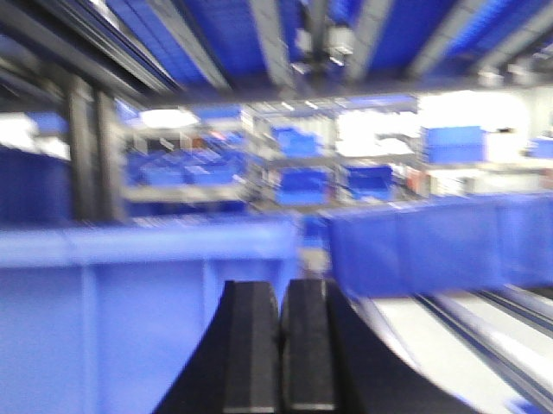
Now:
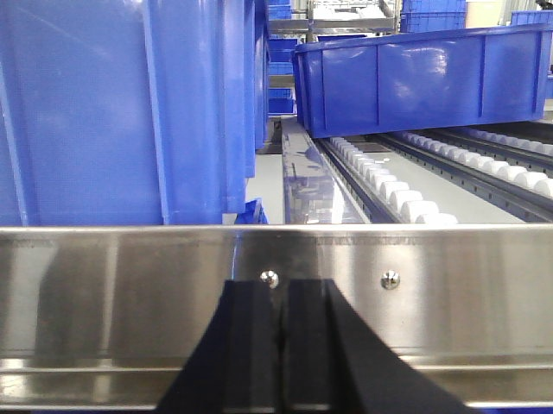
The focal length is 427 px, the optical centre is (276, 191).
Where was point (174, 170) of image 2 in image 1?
out of view
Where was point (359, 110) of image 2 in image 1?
[385, 273]
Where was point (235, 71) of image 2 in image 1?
hidden
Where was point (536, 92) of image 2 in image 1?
out of view
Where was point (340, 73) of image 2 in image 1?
[365, 239]
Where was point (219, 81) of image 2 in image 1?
hidden
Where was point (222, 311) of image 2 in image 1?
on the gripper
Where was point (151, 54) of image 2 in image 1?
hidden
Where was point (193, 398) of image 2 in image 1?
on the gripper
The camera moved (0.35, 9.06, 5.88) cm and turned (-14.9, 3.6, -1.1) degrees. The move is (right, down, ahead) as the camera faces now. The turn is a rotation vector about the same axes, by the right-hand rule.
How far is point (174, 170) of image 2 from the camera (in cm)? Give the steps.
Same point in image 1: out of view, so can't triangulate
Estimated depth ≈ 21.5 cm
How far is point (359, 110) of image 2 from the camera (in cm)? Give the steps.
Same point in image 1: (385, 273)
Lens distortion: small
With the camera's turn undone = (385, 273) rotated by (14.9, -3.6, 1.1) degrees = (355, 162)
Disparity in y = 162 - 110 = 52 px
Pixels from centre = 162 - 191 = -29 px
Depth = (focal length · move down - pixels from centre · move ahead) / disparity = (427 · 9.06 - (-29) · 5.88) / 52 = (3868.62 - (-170.52)) / 52 = 4039.14 / 52 = 77.7 cm
